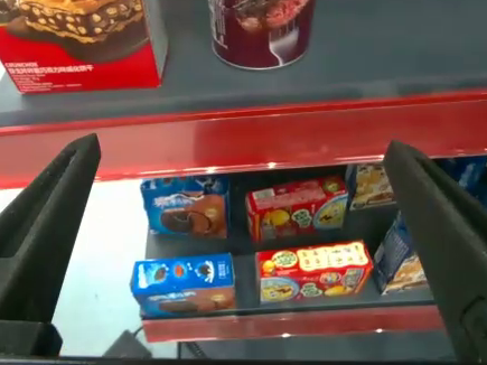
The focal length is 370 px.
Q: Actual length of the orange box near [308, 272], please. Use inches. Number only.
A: 5.7
